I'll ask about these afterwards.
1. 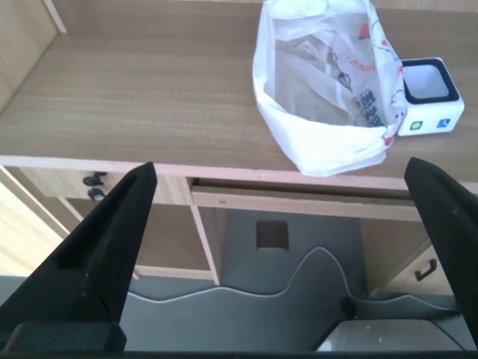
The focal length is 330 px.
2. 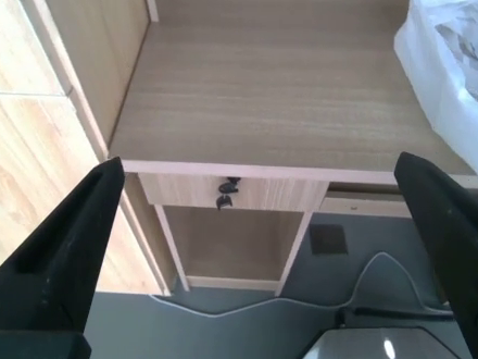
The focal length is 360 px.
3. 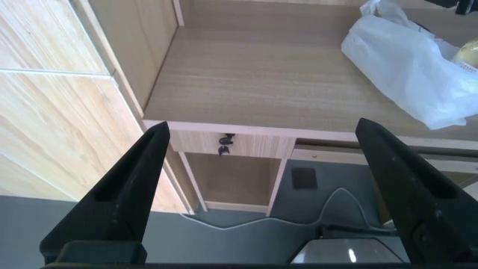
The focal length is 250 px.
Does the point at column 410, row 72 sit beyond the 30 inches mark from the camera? no
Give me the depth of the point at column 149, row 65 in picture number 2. The point at column 149, row 65 in picture number 2 is at a depth of 21.5 inches.
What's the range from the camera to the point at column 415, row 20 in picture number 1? The z-distance from the camera to the point at column 415, row 20 in picture number 1 is 26.1 inches.
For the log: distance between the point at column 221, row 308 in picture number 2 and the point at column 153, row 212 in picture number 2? The 3D distance between the point at column 221, row 308 in picture number 2 and the point at column 153, row 212 in picture number 2 comes to 17.5 inches.
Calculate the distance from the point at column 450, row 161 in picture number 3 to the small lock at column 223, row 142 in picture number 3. Taking depth into account, the point at column 450, row 161 in picture number 3 and the small lock at column 223, row 142 in picture number 3 are 18.8 inches apart.
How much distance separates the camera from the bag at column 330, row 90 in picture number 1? Looking through the camera, the bag at column 330, row 90 in picture number 1 is about 20.6 inches away.
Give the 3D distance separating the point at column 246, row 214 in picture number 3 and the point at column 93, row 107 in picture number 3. The distance from the point at column 246, row 214 in picture number 3 to the point at column 93, row 107 in picture number 3 is 28.7 inches.
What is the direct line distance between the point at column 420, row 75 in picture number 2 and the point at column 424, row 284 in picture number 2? The distance of the point at column 420, row 75 in picture number 2 from the point at column 424, row 284 in picture number 2 is about 29.3 inches.
